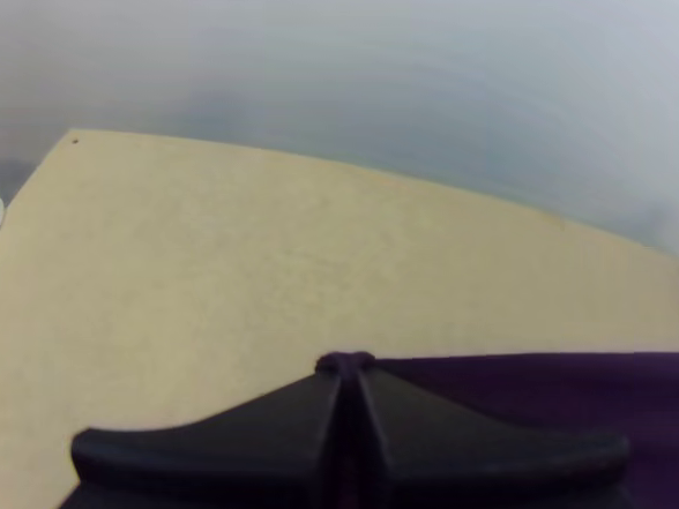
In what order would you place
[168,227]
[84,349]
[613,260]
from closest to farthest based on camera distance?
[84,349], [168,227], [613,260]

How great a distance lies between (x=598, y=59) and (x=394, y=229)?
15.50 inches

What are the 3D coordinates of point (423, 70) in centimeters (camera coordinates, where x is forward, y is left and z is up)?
(46.1, -10.5, 23.4)

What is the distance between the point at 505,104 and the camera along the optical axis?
0.48 m

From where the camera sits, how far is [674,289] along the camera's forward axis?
44.1cm

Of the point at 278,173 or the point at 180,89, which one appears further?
the point at 180,89

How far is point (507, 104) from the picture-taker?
0.48 m

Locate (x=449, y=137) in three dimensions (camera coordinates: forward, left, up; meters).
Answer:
(0.529, -0.154, 0.165)

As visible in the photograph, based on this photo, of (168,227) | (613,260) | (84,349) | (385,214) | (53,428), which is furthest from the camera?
(613,260)

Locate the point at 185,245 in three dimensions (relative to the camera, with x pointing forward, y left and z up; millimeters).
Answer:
(301, 122, 8)

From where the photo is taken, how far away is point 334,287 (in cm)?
30.5

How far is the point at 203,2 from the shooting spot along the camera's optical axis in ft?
1.29

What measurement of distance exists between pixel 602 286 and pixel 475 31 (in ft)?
1.12

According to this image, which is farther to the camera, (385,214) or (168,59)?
(168,59)

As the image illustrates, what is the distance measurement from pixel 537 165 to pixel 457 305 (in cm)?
35.6

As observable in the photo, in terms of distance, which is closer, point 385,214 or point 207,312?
point 207,312

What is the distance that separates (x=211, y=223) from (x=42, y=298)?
0.15 m

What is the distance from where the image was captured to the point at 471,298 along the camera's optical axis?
0.33 m

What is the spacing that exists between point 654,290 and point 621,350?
0.17 m

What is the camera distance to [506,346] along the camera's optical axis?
30.2 centimetres

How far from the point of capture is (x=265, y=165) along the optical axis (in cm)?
39.2

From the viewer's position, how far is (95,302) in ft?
0.81

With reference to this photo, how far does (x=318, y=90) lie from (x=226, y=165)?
182 millimetres
